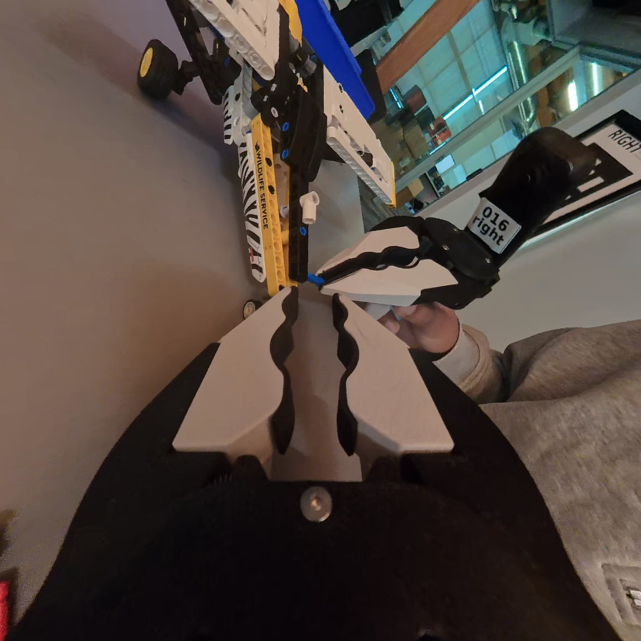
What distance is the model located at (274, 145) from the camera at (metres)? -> 0.157 metres
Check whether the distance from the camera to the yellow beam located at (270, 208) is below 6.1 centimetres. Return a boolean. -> false
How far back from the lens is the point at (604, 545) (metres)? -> 0.170 metres
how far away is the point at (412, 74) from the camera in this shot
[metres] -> 4.758 metres
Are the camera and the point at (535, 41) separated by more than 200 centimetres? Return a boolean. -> true
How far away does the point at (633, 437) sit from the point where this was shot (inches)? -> 7.6 inches
